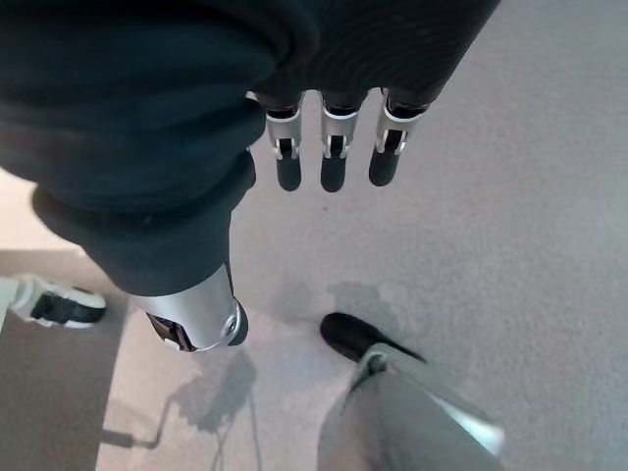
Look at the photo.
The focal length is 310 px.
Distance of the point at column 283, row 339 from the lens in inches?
around 23.0 in
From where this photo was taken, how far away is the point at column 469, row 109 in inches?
around 25.6 in
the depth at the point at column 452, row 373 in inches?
around 20.9 in
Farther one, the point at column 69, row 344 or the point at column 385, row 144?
the point at column 69, row 344
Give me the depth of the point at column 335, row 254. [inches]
around 24.1 in
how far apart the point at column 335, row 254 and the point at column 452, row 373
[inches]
around 11.4 in
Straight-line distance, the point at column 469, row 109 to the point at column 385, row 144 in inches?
around 24.8 in
